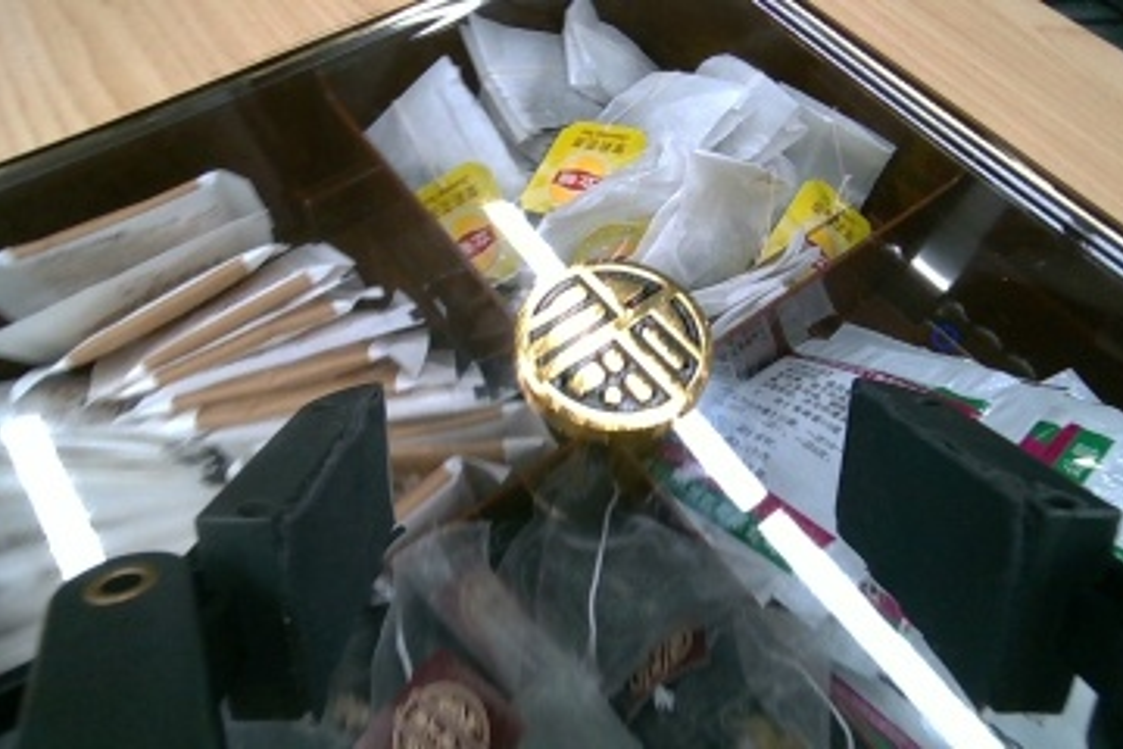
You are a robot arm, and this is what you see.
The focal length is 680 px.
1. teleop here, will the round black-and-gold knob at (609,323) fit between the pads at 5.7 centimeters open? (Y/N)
Y
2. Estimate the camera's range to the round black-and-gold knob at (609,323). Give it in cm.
11.3
